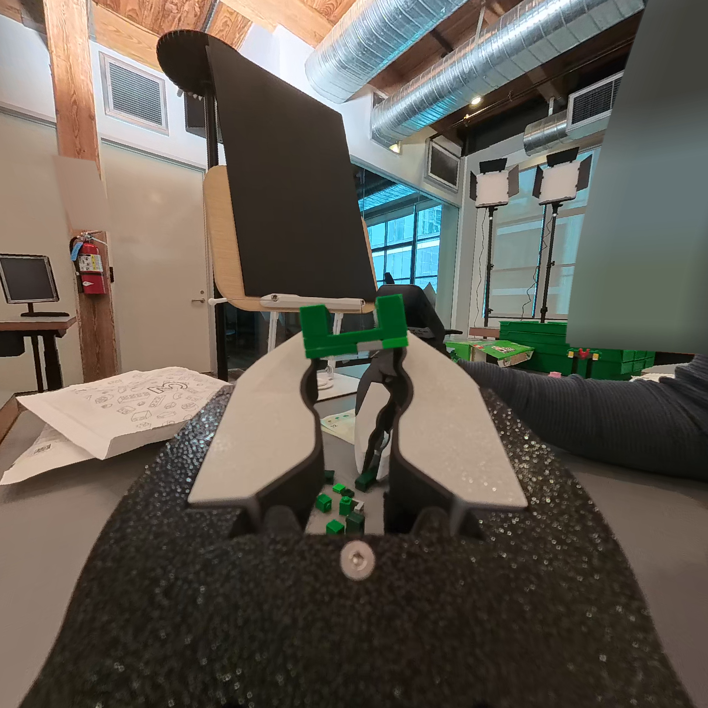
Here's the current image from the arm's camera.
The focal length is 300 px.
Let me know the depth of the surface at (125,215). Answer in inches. About 118.3 inches
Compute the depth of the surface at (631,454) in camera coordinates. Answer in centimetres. About 28.6 centimetres
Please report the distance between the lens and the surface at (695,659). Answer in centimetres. About 13.2 centimetres
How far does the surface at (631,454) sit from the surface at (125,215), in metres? About 4.032 metres
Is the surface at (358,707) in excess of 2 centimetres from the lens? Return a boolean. True
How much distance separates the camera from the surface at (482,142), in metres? About 4.124 metres
